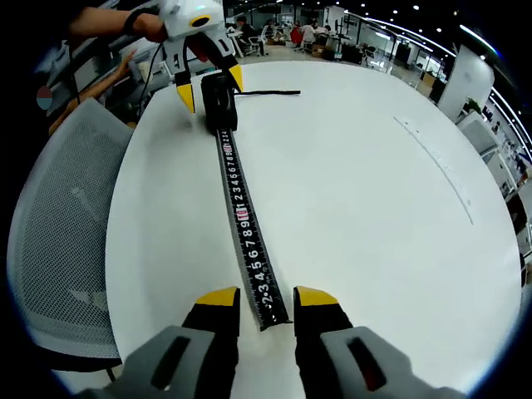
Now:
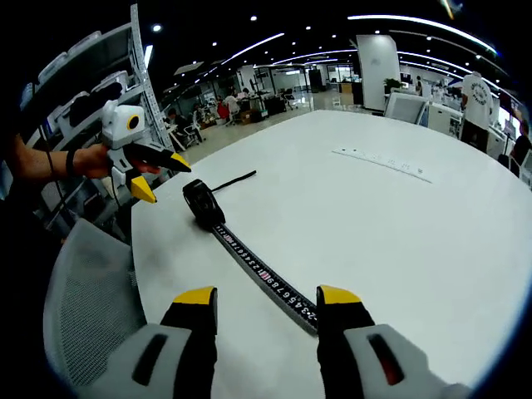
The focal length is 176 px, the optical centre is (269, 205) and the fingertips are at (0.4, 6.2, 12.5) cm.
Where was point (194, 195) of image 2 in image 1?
[212, 87]
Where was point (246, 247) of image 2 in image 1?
[241, 168]
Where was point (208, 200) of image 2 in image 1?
[223, 97]
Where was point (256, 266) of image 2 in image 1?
[239, 197]
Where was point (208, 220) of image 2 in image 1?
[216, 121]
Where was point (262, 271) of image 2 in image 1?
[242, 207]
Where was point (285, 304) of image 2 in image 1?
[244, 265]
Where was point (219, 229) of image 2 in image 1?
[224, 134]
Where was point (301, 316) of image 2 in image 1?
[254, 293]
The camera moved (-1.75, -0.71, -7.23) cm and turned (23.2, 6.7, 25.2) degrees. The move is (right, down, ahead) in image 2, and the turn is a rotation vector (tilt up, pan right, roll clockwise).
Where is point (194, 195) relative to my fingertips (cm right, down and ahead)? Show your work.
In image 1: (212, 87)
Lens distortion: too large to triangulate
Depth by eye ≈ 29.2 cm
Right of the camera ≈ -13.2 cm
Down from the camera ≈ -1.7 cm
From the fingertips = (right, down, depth) - fingertips = (-13.2, -1.7, 29.2) - (0.4, 6.2, 12.5) = (-13.6, -7.9, 16.7) cm
Between the fingers? no
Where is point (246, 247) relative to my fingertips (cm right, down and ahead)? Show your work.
In image 1: (241, 168)
Lens distortion: small
With the camera's turn undone = (241, 168) rotated by (-23.2, -6.7, -25.2) degrees = (222, 259)
Shift in x = 222 - 246 = -24 px
Pixels from centre = 222 - 269 = -47 px
Depth = (focal length · move right - pixels from centre · move ahead) / shift = (176 · (-1.75) - (-47) · (-7.23)) / (-24) = (-308 - 339.81) / (-24) = -647.81 / (-24) = 27.0 cm
Right of the camera ≈ -3.6 cm
Down from the camera ≈ 6.6 cm
From the fingertips = (right, down, depth) - fingertips = (-3.6, 6.6, 27.0) - (0.4, 6.2, 12.5) = (-4.0, 0.4, 14.5) cm
Between the fingers? no
